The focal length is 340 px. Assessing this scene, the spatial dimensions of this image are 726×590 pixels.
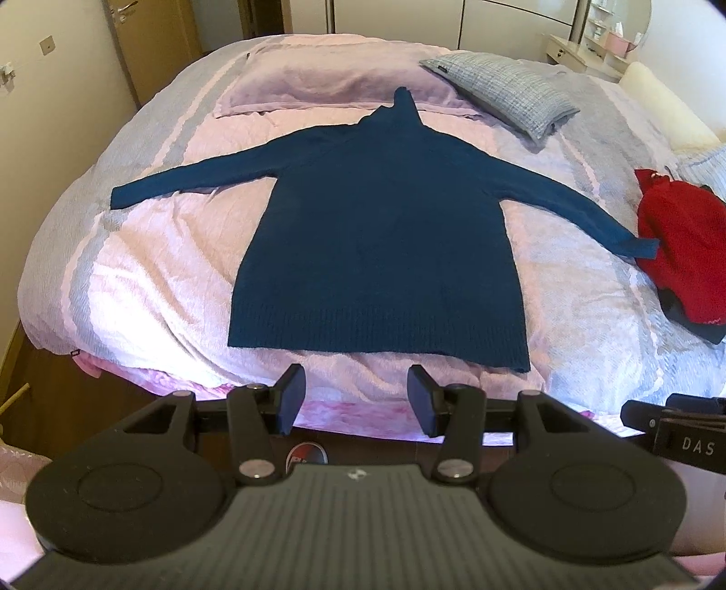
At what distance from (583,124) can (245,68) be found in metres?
1.05

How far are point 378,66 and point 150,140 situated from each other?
2.198 ft

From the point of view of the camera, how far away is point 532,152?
0.72m

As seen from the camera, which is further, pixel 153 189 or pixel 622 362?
pixel 153 189

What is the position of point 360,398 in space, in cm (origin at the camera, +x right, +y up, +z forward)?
(0.4, -14.3, 47.3)

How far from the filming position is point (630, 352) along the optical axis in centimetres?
46.0

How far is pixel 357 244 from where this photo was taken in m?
0.55

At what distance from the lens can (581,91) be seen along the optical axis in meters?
0.81

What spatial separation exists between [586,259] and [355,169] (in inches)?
19.78

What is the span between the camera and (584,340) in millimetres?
475

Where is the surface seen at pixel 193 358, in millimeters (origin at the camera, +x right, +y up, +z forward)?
(-253, -92, 476)

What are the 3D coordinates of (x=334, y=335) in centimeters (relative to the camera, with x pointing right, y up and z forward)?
(-3.3, -5.2, 47.4)

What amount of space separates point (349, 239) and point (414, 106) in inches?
17.76

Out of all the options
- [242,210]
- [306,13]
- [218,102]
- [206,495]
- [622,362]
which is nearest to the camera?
[206,495]

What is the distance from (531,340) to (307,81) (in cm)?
84.5

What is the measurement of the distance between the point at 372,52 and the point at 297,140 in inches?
16.71

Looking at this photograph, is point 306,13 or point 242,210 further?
point 306,13

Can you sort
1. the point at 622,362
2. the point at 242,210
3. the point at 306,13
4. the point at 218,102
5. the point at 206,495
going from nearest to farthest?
the point at 206,495, the point at 622,362, the point at 242,210, the point at 218,102, the point at 306,13

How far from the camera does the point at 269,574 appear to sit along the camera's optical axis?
0.120 feet

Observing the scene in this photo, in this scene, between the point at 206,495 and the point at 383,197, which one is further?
the point at 383,197

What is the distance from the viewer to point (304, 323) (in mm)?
481

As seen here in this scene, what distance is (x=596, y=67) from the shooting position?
1005 millimetres

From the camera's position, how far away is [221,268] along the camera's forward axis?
0.54m
